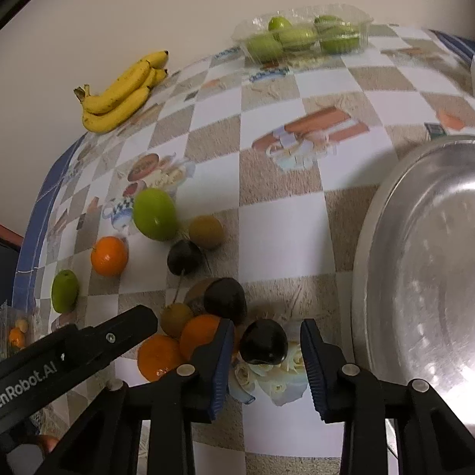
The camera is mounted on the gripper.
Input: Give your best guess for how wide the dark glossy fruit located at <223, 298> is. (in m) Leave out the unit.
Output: 0.03
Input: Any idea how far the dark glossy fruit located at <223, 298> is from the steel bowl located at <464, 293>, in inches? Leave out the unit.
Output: 6
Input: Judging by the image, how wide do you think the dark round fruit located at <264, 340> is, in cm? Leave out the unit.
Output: 3
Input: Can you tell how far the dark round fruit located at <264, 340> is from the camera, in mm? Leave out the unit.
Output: 127
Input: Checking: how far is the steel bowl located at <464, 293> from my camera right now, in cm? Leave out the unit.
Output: 11
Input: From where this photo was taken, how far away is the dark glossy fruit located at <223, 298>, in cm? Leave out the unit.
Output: 14
